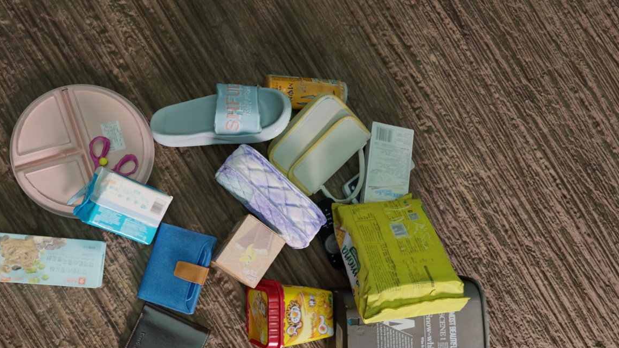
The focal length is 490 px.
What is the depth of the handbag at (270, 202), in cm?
82.4
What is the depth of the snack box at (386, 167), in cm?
90.8
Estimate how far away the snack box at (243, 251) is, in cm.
82.7
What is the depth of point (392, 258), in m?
0.748
